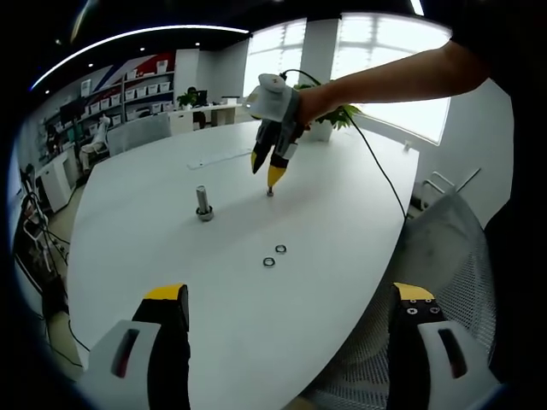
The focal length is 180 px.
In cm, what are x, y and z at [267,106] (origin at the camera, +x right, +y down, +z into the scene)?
(-2.3, -15.3, 23.9)

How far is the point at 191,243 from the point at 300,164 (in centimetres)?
45.3

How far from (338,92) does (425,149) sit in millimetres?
2498

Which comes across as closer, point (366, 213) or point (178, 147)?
point (366, 213)

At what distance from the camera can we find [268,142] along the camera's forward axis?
0.338m

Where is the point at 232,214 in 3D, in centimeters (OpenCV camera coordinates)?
(-10.4, 1.2, 35.4)

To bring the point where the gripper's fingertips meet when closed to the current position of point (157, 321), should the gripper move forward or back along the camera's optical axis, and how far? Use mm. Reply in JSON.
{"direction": "back", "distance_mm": 57}

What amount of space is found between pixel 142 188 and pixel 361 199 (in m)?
0.623

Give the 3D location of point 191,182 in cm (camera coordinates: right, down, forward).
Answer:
(-25.4, -7.3, 44.8)

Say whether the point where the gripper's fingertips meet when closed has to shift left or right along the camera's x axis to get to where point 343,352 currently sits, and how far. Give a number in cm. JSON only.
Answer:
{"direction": "right", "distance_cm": 6.7}

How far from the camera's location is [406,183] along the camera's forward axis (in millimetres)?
620

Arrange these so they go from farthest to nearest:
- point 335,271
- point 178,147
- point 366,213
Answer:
point 178,147 → point 366,213 → point 335,271

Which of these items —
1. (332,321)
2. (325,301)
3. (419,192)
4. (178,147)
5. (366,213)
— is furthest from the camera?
(419,192)

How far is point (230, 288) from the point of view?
224 millimetres

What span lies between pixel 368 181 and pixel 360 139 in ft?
2.706

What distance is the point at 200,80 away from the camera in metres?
3.333

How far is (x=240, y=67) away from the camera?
310.9 cm

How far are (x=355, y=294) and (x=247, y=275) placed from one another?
6.36 inches

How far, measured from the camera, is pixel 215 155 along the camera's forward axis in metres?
0.633

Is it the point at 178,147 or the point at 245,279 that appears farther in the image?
the point at 178,147

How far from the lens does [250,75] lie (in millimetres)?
3118

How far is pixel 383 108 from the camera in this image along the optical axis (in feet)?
6.619

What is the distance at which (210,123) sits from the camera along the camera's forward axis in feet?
9.099

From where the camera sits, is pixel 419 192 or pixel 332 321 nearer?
pixel 332 321

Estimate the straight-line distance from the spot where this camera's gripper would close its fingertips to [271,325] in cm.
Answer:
11.1

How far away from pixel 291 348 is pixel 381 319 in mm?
128

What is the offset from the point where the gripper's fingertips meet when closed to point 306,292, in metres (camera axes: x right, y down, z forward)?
(0.028, 0.057, 0.115)
